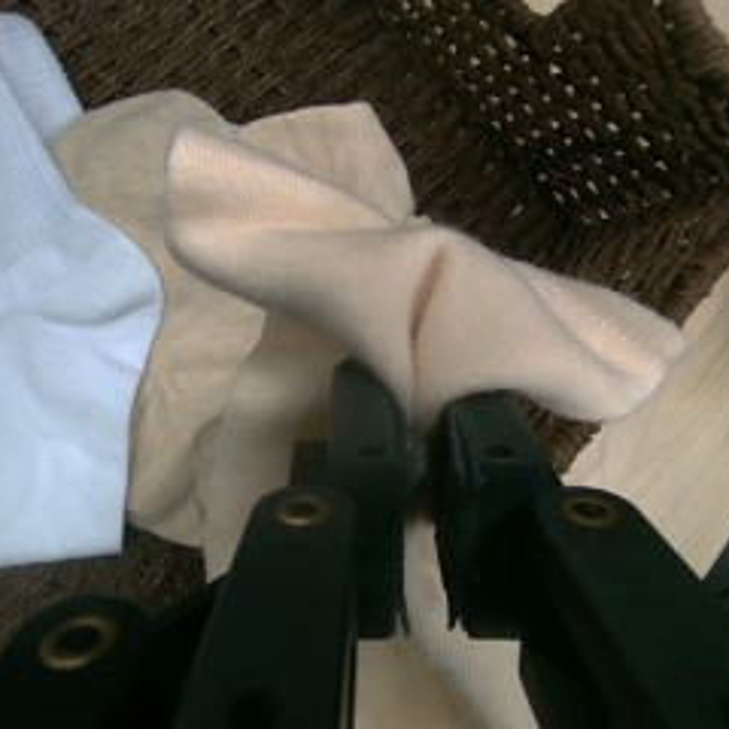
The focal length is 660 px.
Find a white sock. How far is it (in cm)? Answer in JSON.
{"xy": [16, 287], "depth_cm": 22.2}
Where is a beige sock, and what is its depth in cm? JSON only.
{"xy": [110, 147], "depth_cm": 22.1}
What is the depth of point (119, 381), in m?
0.231
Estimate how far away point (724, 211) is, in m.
0.218
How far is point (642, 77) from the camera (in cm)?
22.5
